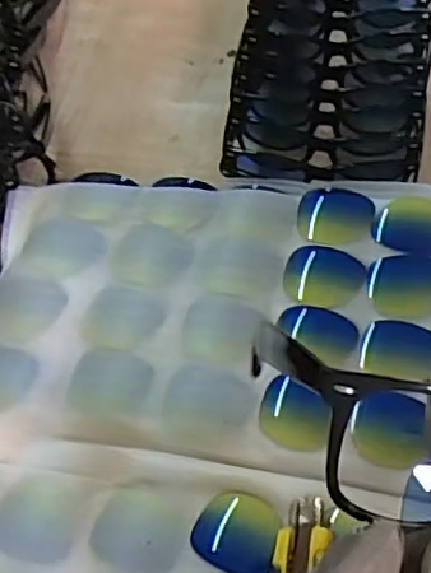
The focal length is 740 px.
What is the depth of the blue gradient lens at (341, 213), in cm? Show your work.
Edges: (297, 215), (375, 215)
Physical size ≈ 5.3 cm
Size in the image = 375 - 297 = 78 px
Depth = focal length · physical size / size in the image = 740 · 5.3 / 78 = 50.3 cm
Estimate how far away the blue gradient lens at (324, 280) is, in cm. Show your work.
Edges: (283, 276), (366, 276)
Physical size ≈ 5.4 cm
Size in the image = 366 - 283 = 83 px
Depth = focal length · physical size / size in the image = 740 · 5.4 / 83 = 48.1 cm
